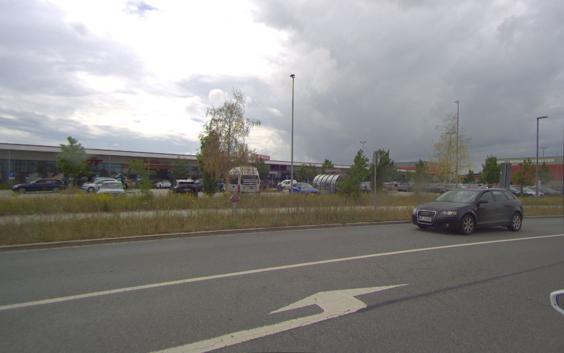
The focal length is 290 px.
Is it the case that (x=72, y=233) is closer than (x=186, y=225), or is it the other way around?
(x=72, y=233)

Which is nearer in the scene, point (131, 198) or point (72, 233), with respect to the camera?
point (72, 233)

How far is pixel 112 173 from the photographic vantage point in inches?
2153

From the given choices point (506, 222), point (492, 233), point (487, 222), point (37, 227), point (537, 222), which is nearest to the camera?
point (37, 227)

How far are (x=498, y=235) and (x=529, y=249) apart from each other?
6.50 feet

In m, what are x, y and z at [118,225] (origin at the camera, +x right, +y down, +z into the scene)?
(-4.61, 1.24, 8.05)

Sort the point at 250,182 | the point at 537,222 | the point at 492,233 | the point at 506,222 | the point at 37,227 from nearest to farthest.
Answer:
the point at 37,227 → the point at 492,233 → the point at 506,222 → the point at 537,222 → the point at 250,182

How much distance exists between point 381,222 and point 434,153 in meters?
15.7

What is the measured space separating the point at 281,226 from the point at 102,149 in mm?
51701

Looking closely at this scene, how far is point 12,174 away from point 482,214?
2200 inches

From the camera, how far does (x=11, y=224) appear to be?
6724 mm

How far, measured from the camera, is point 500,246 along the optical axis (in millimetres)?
6784

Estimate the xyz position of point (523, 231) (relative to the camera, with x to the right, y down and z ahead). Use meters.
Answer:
(7.57, 1.62, 9.15)

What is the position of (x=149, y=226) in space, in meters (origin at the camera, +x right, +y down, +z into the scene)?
(-3.97, 1.34, 8.49)

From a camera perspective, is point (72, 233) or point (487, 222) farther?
point (487, 222)

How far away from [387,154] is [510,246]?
73.6 ft

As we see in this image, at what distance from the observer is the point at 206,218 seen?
9.99 m

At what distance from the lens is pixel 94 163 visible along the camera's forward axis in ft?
174

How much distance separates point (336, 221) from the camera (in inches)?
402

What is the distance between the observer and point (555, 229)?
9.78 meters

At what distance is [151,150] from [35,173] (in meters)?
18.1

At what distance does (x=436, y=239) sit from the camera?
7.65 metres

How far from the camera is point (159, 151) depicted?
55.7 meters
